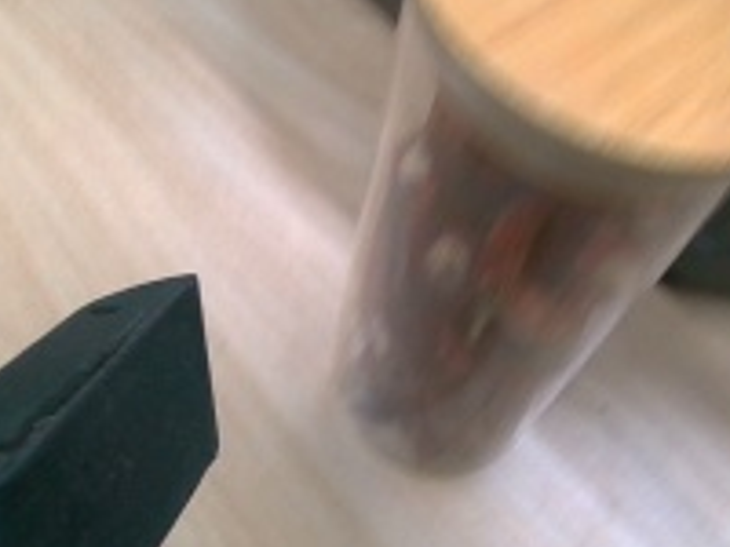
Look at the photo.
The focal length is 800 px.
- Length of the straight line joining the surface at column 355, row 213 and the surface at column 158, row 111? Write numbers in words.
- seventy-five millimetres
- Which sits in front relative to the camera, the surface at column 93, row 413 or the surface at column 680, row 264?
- the surface at column 93, row 413
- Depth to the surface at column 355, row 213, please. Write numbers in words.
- two hundred seventy-two millimetres
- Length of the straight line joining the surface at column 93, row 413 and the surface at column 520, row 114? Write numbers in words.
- seventy-one millimetres
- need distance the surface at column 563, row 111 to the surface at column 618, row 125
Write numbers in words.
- eight millimetres
